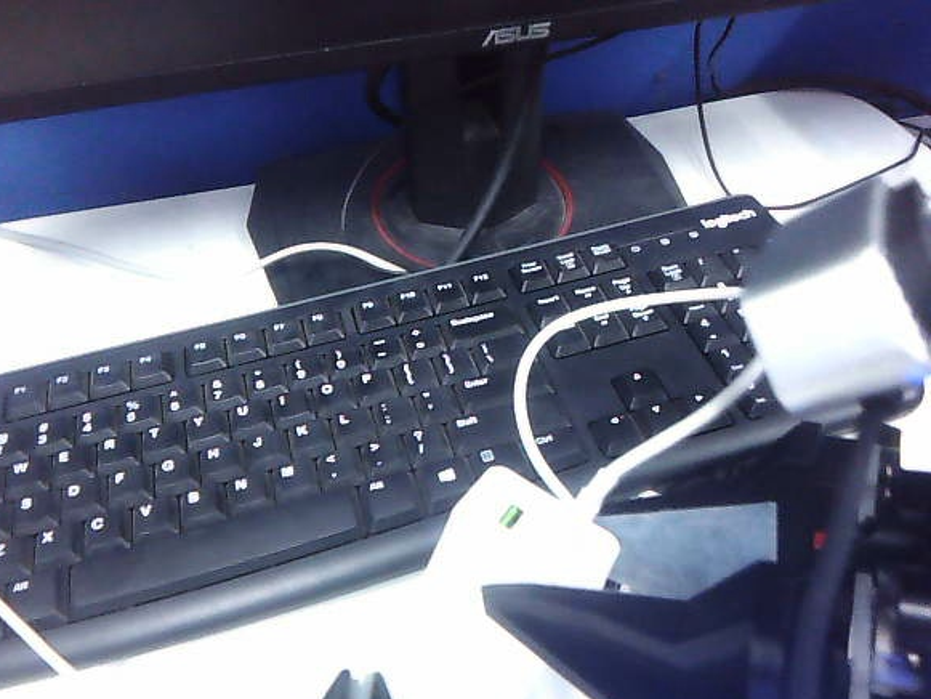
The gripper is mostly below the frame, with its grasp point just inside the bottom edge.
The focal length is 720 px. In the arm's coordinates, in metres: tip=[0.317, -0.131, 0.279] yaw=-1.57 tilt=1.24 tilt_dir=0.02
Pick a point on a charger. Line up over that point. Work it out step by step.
Charger: pixel (524, 542)
Where the gripper would land: below the picture
Error right in the picture: about 0.030 m
Error up in the picture: about 0.069 m
Picture right, in the arm's axes = (cos(yaw), sin(yaw)) = (cos(-1.57), sin(-1.57)) = (0.001, -1.000)
Picture up, in the arm's axes = (-sin(yaw), cos(yaw)) = (1.000, 0.001)
Move = error right * picture right + error up * picture up = 0.030 * (0.001, -1.000) + 0.069 * (1.000, 0.001) = (0.069, -0.030) m
Target = tip + move = (0.317, -0.131) + (0.069, -0.030) = (0.386, -0.161) m
Length of the move = sqrt(0.069^2 + (-0.030)^2) = 0.075 m
Lined up to begin with (within 0.02 m)? 0.075 >= 0.02, so no
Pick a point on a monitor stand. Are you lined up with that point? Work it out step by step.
Monitor stand: pixel (457, 167)
Where the gripper would land: below the picture
Error right in the picture: about 0.013 m
Error up in the picture: about 0.324 m
Picture right, in the arm's axes = (cos(yaw), sin(yaw)) = (cos(-1.57), sin(-1.57)) = (0.001, -1.000)
Picture up, in the arm's axes = (-sin(yaw), cos(yaw)) = (1.000, 0.001)
Move = error right * picture right + error up * picture up = 0.013 * (0.001, -1.000) + 0.324 * (1.000, 0.001) = (0.324, -0.013) m
Target = tip + move = (0.317, -0.131) + (0.324, -0.013) = (0.641, -0.144) m
Length of the move = sqrt(0.324^2 + (-0.013)^2) = 0.324 m
Lined up (within 0.02 m)? 0.324 >= 0.02, so no
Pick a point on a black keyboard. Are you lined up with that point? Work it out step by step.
Black keyboard: pixel (305, 433)
Where the gripper would land: below the picture
Error right in the picture: about -0.054 m
Error up in the picture: about 0.157 m
Picture right, in the arm's axes = (cos(yaw), sin(yaw)) = (cos(-1.57), sin(-1.57)) = (0.001, -1.000)
Picture up, in the arm's axes = (-sin(yaw), cos(yaw)) = (1.000, 0.001)
Move = error right * picture right + error up * picture up = -0.054 * (0.001, -1.000) + 0.157 * (1.000, 0.001) = (0.157, 0.054) m
Target = tip + move = (0.317, -0.131) + (0.157, 0.054) = (0.474, -0.077) m
Length of the move = sqrt(0.157^2 + 0.054^2) = 0.166 m
Lined up (within 0.02 m)? 0.166 >= 0.02, so no
